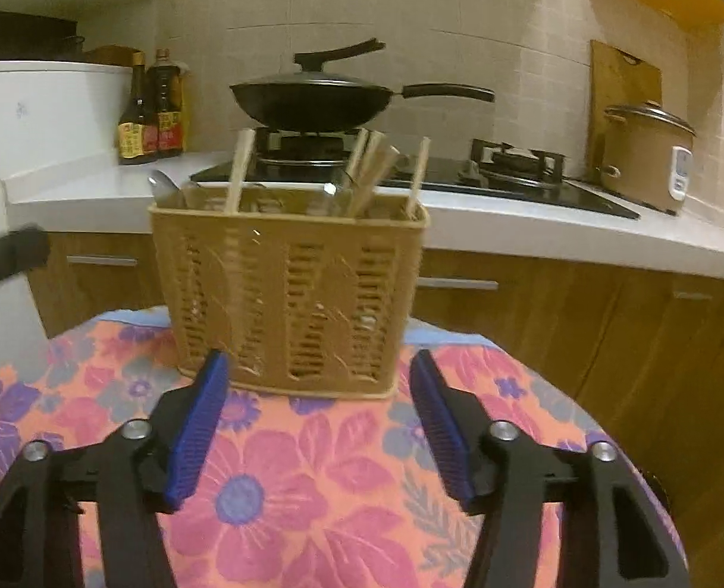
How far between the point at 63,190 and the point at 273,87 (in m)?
0.403

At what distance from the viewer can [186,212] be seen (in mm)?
207

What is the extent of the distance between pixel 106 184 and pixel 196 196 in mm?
377

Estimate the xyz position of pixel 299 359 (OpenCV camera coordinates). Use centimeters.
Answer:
(-4.5, 4.9, 26.2)

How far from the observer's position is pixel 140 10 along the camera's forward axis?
667mm

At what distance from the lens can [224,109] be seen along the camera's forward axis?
85.9 cm

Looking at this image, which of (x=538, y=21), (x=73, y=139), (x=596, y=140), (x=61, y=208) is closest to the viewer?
(x=61, y=208)

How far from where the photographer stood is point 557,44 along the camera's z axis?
757 mm

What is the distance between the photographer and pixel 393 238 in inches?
8.53

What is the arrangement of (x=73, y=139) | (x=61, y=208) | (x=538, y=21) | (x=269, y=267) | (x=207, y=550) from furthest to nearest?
(x=538, y=21) → (x=73, y=139) → (x=61, y=208) → (x=269, y=267) → (x=207, y=550)

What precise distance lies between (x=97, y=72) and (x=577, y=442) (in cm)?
101.5

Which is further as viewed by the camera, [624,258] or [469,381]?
[624,258]

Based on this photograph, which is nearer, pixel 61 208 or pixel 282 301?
pixel 282 301

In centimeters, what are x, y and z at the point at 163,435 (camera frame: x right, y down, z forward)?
(-4.5, 3.4, 7.1)

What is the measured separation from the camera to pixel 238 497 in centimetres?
19.1

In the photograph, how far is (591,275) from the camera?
17.65 inches

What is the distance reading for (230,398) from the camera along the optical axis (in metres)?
0.266

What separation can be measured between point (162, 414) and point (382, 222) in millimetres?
165

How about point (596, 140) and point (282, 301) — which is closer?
point (282, 301)

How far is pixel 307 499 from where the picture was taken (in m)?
0.198

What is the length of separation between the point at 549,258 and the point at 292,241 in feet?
1.159

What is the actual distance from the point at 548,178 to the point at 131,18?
1181mm

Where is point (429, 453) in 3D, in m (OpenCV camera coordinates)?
(0.049, 0.112, 0.237)
